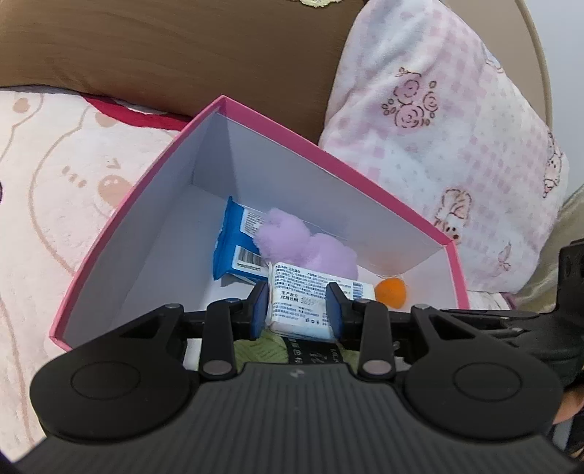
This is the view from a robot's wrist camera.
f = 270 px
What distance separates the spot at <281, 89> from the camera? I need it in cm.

29.0cm

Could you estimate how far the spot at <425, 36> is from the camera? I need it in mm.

234mm

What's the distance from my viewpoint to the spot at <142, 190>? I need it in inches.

4.9in

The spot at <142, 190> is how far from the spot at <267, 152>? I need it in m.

0.128m

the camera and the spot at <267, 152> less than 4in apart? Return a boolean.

false

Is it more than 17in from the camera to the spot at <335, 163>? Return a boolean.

false

